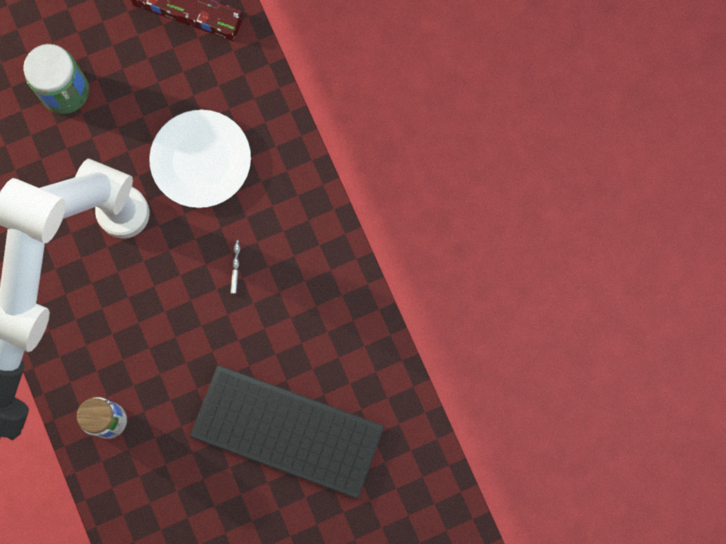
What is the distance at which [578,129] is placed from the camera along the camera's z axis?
9.944 feet

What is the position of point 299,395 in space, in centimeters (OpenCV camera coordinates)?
(-10.8, 20.8, 215.8)

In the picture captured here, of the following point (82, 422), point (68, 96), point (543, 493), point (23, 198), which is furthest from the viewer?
point (543, 493)

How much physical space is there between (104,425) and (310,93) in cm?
124.4

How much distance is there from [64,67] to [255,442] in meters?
0.704

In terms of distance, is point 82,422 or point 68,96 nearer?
point 82,422

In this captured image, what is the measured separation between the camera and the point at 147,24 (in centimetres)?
229.2

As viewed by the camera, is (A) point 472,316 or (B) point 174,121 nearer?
(B) point 174,121

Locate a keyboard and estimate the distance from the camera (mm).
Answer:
[287, 431], 2147 mm

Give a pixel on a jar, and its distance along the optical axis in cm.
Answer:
[101,418], 204.0 cm

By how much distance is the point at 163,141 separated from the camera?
2238 millimetres

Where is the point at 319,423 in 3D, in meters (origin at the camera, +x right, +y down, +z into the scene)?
(-0.073, 0.254, 2.150)

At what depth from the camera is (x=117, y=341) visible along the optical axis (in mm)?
2188

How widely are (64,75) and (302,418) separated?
69.8 cm

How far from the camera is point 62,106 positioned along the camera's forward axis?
2.218 meters

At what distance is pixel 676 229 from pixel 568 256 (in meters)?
0.262

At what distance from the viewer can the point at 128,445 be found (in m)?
2.156

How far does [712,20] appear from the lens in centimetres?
308.1

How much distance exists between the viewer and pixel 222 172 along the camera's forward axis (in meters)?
2.238
